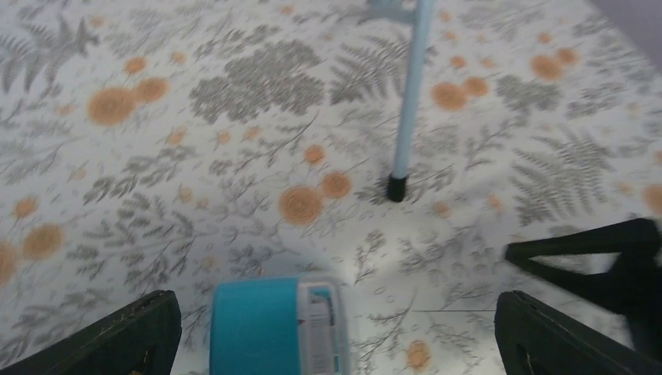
Is the sloping stand leg near column 624, row 289 on the left or right of the gripper as seen in the photo?
right
The sloping stand leg near column 624, row 289: how far in front of the fingers, along the direction the hand points?
~0.086m
